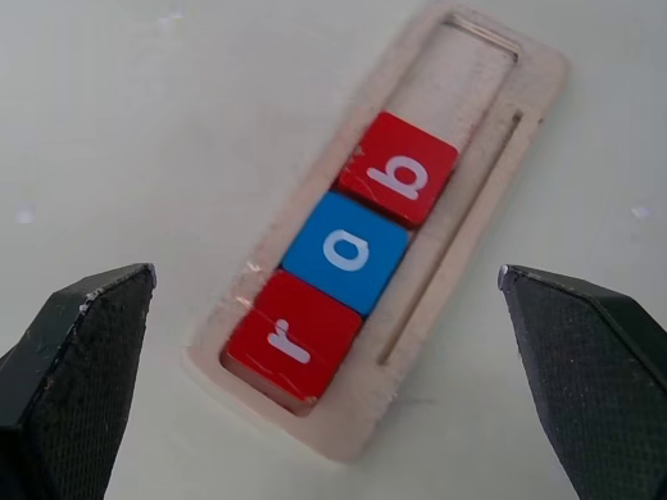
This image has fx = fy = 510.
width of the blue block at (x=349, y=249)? 3.1 cm
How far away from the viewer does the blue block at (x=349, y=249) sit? 15.8 cm
